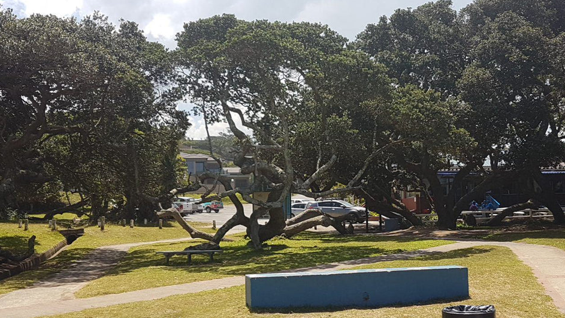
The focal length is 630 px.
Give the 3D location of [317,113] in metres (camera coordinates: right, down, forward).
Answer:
(1.42, -1.84, 25.47)

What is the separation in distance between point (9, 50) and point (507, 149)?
21.2 meters

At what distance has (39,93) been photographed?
74.9 ft

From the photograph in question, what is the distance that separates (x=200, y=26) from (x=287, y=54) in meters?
8.31

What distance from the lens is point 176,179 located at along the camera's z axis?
44.1m

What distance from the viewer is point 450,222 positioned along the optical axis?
102 ft

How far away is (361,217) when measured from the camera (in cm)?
3883

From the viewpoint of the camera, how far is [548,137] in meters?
28.8

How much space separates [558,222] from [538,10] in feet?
36.1

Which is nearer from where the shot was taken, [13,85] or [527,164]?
[13,85]

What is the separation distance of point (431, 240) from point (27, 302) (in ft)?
48.1

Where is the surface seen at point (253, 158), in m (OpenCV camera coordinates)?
(-1.13, -0.04, 25.39)

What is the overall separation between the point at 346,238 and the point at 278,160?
4.87m

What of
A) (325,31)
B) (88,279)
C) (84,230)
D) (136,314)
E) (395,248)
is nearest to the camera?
(136,314)

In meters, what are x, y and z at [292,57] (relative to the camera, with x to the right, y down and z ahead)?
(0.34, -3.46, 21.54)

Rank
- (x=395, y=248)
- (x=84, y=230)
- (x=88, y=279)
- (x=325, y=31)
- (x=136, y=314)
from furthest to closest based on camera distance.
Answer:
(x=84, y=230), (x=325, y=31), (x=395, y=248), (x=88, y=279), (x=136, y=314)

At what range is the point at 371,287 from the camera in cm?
1056

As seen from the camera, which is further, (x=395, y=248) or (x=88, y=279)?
(x=395, y=248)

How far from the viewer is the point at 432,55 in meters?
31.7

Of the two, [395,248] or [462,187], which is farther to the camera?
[462,187]

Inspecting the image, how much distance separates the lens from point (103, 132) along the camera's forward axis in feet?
80.3

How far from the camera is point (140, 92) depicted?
926 inches

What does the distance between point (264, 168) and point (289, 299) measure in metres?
14.1
